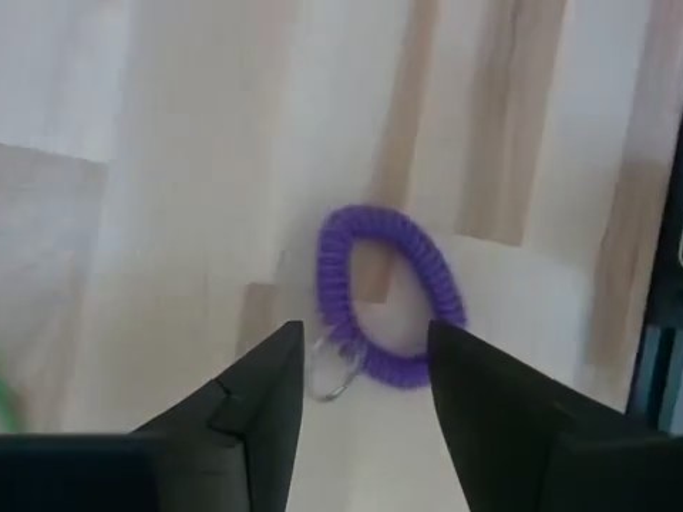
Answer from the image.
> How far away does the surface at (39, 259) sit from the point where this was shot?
12.6 cm
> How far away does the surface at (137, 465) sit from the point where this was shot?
3.4 cm
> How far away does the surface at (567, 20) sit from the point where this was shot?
16.0 cm
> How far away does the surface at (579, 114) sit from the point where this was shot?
16.3 cm
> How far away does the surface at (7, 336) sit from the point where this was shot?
12.5 cm
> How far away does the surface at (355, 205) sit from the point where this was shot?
14.6 cm
